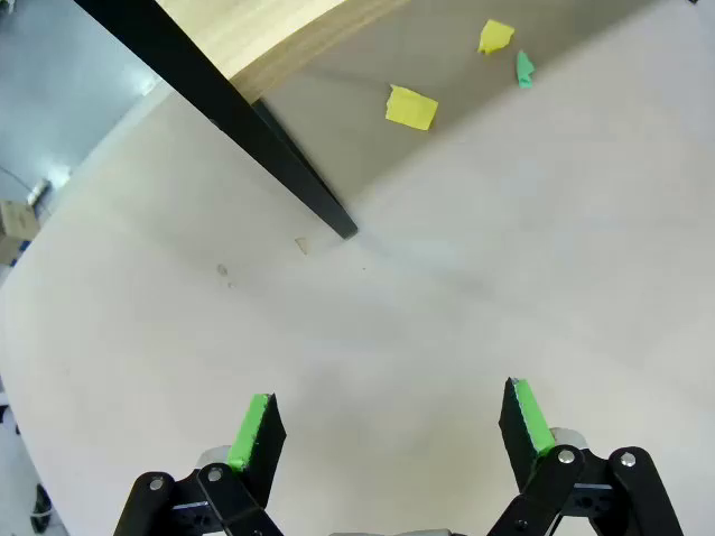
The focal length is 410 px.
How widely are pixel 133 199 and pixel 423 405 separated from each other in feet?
0.915

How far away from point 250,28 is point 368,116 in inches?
6.86

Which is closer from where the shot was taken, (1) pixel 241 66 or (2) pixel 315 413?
(1) pixel 241 66

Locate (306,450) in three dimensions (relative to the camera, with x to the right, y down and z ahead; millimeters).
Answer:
(-33, 119, 246)

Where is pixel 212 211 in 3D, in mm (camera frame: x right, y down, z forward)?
(-107, -42, 286)

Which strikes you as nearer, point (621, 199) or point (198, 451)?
point (621, 199)

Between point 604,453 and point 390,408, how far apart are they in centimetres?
14.6

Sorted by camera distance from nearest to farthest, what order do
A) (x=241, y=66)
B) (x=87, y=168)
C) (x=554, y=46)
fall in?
(x=241, y=66) → (x=554, y=46) → (x=87, y=168)

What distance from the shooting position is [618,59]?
24.2cm

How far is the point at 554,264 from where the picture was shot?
233mm

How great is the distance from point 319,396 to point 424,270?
0.103 metres

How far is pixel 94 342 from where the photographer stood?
29.3cm

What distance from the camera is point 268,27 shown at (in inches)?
4.14

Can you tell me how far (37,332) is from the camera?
1.025ft

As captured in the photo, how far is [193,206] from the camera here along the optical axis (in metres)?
0.290

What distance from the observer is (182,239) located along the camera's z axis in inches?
11.32

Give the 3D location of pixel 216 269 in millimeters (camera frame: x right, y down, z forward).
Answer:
(-100, 1, 278)

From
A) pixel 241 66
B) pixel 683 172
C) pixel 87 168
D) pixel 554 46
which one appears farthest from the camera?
pixel 87 168

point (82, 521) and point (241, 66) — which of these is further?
point (82, 521)

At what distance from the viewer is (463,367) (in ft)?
0.771

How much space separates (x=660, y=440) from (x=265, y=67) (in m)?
0.302

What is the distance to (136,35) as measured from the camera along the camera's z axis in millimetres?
72
